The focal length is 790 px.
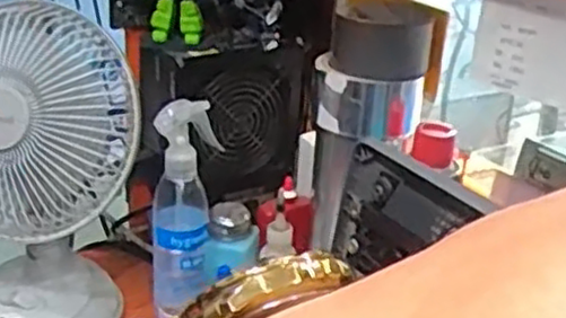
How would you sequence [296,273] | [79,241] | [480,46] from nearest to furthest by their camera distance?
1. [296,273]
2. [480,46]
3. [79,241]

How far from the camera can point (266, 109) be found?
810 millimetres

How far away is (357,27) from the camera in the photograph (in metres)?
0.66

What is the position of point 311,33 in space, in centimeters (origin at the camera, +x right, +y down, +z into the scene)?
(2.8, -12.6, 78.9)

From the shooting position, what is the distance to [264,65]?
2.574ft

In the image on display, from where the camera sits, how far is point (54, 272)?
2.468 feet

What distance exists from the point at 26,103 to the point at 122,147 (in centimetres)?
8.7

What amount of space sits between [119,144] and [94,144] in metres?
0.02

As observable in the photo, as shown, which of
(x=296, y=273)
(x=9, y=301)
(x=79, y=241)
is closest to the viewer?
(x=296, y=273)

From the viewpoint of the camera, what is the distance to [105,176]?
0.67 m

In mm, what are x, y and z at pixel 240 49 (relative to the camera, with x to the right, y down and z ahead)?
(-42, -109, 776)

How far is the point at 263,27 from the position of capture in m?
0.77

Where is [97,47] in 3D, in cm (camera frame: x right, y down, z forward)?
(-15.9, -9.5, 67.2)

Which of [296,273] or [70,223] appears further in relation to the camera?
[70,223]

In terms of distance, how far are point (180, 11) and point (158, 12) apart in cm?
2.1

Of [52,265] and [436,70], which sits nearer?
[436,70]

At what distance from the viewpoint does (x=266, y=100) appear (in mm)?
803

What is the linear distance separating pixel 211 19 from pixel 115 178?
7.80 inches

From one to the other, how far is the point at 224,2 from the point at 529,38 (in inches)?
11.68

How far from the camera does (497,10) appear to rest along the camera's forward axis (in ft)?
2.02

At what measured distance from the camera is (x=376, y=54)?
2.188 feet

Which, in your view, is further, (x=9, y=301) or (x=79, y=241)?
(x=79, y=241)

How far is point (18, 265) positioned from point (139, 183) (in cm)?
14.8
